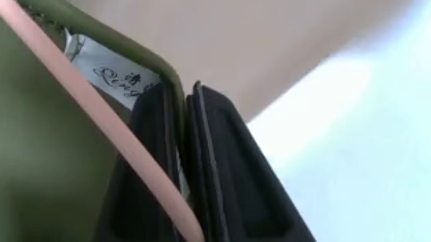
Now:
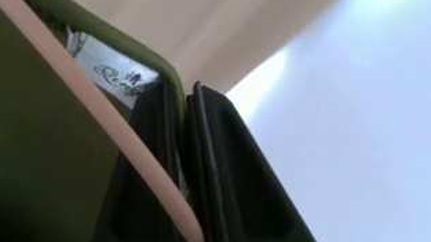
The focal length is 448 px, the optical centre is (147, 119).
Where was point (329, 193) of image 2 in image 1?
[379, 184]
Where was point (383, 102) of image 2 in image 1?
out of view
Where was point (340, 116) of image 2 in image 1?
[400, 112]
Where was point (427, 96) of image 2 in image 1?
out of view
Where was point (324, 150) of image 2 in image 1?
[380, 144]
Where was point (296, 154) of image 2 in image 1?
[353, 148]
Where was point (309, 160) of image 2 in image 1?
[364, 153]
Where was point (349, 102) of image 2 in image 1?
[409, 99]
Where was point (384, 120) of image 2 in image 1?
out of view
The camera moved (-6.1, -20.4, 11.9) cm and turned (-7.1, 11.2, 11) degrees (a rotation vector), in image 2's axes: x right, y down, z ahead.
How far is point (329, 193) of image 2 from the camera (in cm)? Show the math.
In image 1: (379, 184)
Lens distortion: small
Without the rotation = (379, 184) rotated by (7.1, -11.2, -11) degrees = (279, 92)
Shift in y = 92 - 193 = -101 px
Pixels from centre = 92 - 119 = -27 px
Depth = (focal length * move down - pixels from centre * move ahead) / shift = (448 * (-20.4) - (-27) * 11.9) / (-101) = (-9139.2 - (-321.3)) / (-101) = -8817.9 / (-101) = 87.3 cm
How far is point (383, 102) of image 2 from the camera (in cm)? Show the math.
In image 1: out of view, so can't triangulate
Depth by eye ≈ 79.6 cm
